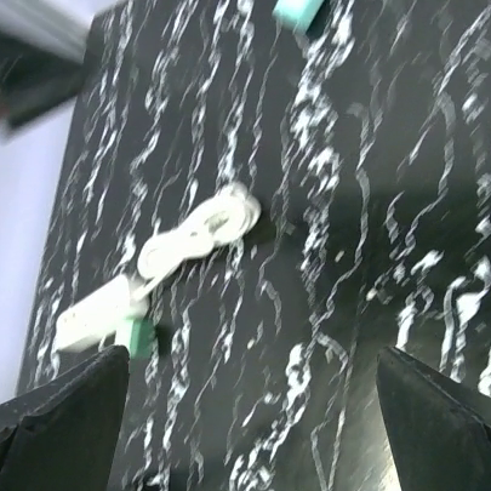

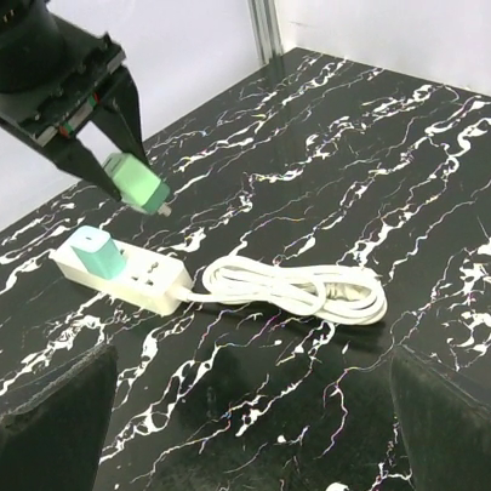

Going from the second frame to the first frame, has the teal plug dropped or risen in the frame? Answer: dropped
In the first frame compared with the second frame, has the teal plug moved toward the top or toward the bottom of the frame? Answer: toward the bottom
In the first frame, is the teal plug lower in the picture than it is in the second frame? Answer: yes
